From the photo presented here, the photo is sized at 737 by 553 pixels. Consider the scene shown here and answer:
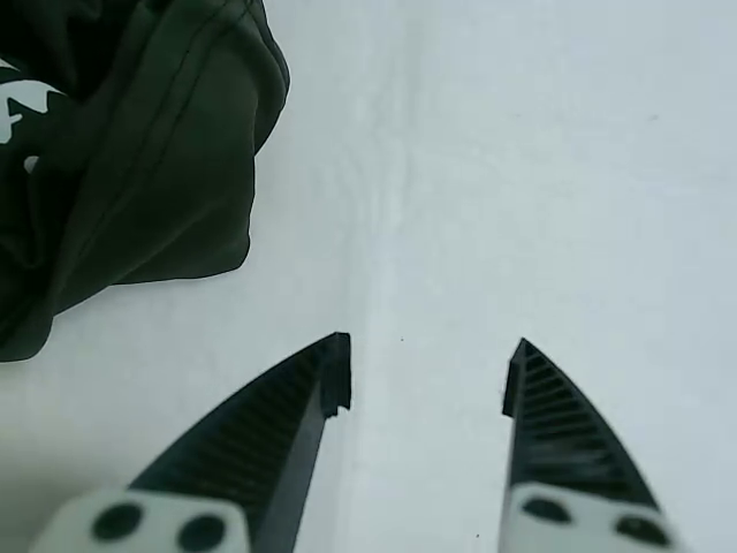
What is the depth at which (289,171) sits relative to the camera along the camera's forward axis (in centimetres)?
22.8

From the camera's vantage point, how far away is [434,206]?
0.784ft

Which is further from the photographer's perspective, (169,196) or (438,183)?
(438,183)

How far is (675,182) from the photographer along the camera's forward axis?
0.838ft

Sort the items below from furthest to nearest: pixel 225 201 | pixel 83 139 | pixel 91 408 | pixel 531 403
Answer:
pixel 91 408, pixel 225 201, pixel 83 139, pixel 531 403

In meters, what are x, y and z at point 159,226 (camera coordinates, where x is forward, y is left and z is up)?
(0.174, 0.074, 0.017)

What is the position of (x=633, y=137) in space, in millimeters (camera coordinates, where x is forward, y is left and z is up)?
(250, -121, 67)

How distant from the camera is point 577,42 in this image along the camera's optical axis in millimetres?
241

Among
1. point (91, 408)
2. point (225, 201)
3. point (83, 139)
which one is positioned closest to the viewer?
point (83, 139)

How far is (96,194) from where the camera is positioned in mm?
156

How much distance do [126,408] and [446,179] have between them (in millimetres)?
175

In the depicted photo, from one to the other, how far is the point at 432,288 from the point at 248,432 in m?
0.157

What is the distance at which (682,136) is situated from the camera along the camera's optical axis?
9.98 inches

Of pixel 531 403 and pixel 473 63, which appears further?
pixel 473 63

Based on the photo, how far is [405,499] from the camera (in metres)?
0.252

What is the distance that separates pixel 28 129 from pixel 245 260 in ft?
0.318

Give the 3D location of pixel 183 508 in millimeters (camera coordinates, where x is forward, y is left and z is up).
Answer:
(75, 28, -33)

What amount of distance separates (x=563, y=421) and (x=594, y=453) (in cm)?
1.0

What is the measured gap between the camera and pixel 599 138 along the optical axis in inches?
9.74

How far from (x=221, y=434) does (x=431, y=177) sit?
169 mm

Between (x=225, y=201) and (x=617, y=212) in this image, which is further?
(x=617, y=212)

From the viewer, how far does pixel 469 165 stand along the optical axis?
239mm

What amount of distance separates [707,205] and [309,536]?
252 mm
